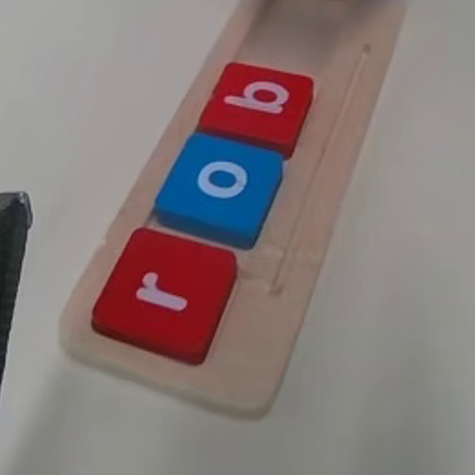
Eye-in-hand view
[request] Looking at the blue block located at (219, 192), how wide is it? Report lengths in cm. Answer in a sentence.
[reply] The span of the blue block located at (219, 192) from edge to edge is 3.1 cm.
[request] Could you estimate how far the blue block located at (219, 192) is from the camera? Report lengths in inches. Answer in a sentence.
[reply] The blue block located at (219, 192) sits 8.0 in from the camera.
